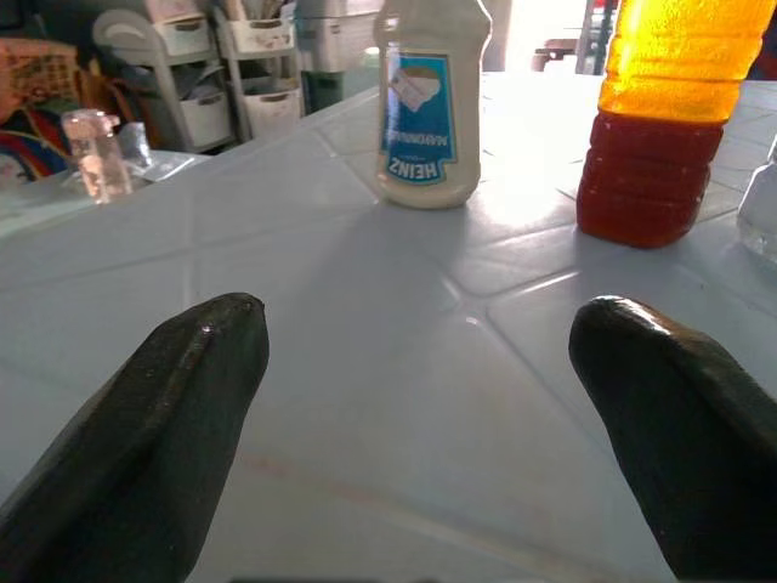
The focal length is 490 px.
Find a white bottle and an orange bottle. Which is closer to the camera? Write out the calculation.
White bottle: pixel (432, 41), depth: about 24.2 cm
Orange bottle: pixel (681, 54), depth: about 20.8 cm
Depths: 20.8 < 24.2
Closer: orange bottle
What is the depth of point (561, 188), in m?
0.322
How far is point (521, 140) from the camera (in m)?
0.421
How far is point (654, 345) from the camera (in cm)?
7.5
